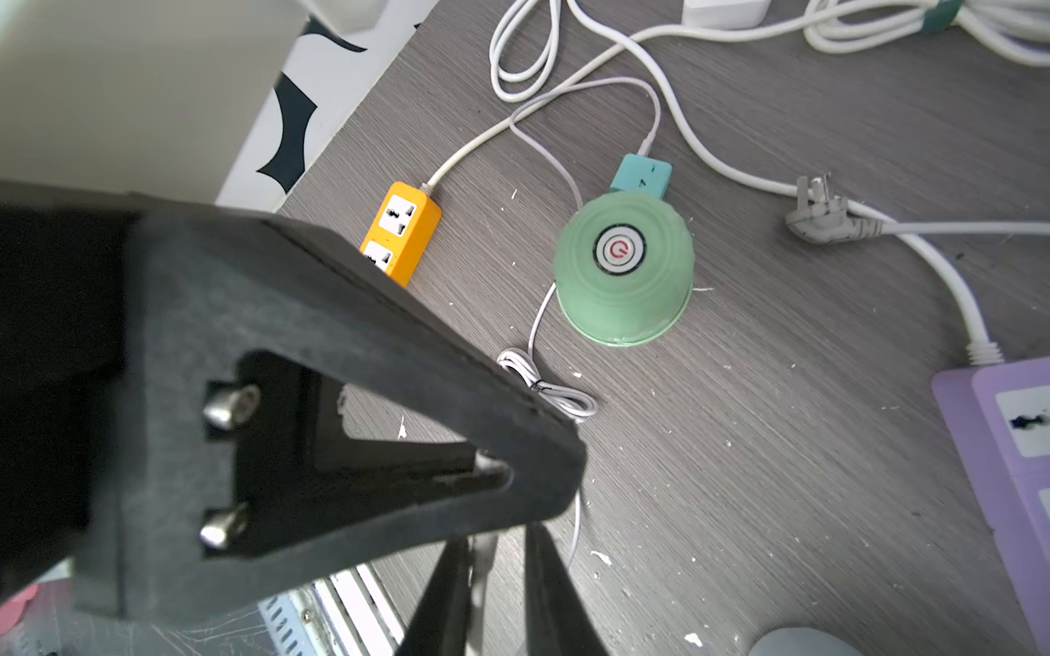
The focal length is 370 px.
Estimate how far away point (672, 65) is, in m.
0.331
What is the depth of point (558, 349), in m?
0.326
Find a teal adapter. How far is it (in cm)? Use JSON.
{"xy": [643, 174], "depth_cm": 29.8}
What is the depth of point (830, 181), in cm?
27.8
